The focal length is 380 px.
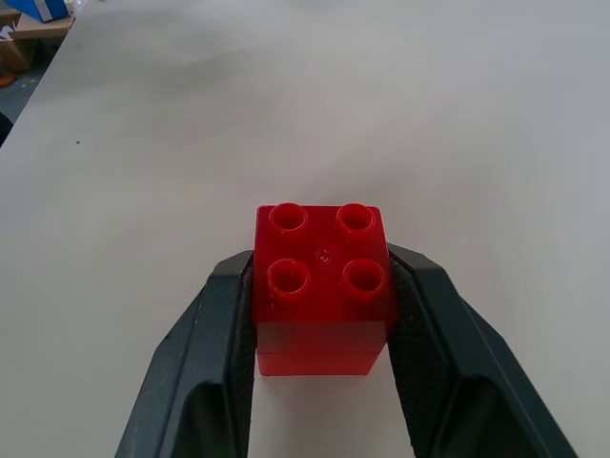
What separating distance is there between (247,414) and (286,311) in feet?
0.066

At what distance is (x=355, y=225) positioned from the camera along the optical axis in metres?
0.089

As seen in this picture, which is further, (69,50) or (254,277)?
(69,50)

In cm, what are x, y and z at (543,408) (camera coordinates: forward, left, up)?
(5.6, -3.7, -2.7)

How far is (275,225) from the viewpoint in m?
0.084

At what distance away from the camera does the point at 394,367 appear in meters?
0.080

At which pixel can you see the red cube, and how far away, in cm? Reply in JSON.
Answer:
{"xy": [322, 292], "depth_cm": 7.8}

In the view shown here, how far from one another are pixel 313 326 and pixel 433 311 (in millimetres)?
24

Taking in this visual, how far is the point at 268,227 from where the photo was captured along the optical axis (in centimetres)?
8.8

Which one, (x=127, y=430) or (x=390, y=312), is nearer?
(x=127, y=430)

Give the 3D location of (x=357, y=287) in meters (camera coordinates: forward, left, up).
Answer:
(0.079, -0.012, -0.013)

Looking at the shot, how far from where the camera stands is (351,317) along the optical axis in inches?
2.96

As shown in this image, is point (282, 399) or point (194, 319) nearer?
point (194, 319)

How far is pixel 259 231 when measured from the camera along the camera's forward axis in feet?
0.287

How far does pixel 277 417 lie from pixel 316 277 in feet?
0.131

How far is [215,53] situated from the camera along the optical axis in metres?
0.217

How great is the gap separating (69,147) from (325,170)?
0.117 meters

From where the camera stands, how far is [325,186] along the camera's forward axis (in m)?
0.152
